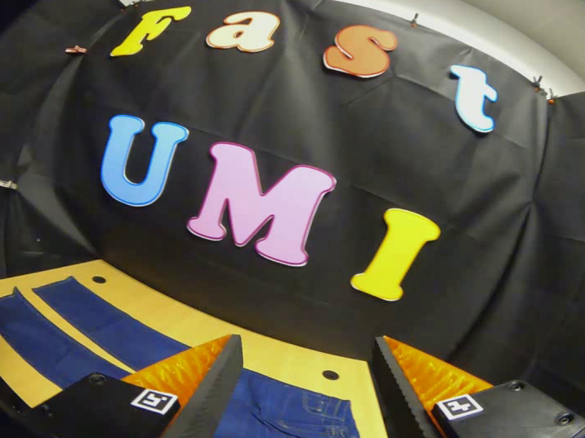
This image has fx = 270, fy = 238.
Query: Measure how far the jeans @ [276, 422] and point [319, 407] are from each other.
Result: about 127 millimetres
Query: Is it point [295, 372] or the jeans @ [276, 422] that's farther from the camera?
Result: point [295, 372]
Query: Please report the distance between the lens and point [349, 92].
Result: about 622 millimetres
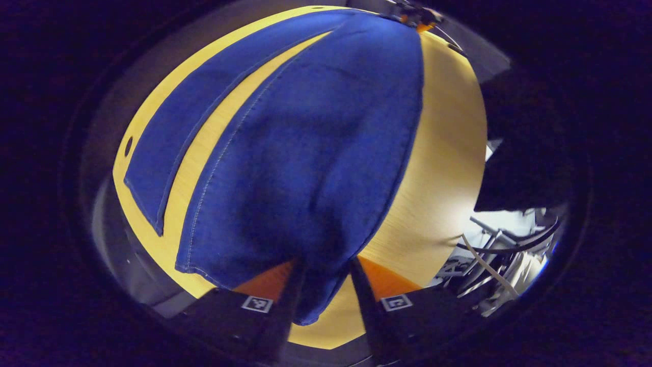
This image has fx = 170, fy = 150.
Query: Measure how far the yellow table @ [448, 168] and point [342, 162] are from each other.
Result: about 139 millimetres
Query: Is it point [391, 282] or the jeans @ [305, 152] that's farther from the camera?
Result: the jeans @ [305, 152]
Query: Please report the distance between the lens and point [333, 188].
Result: about 144 millimetres
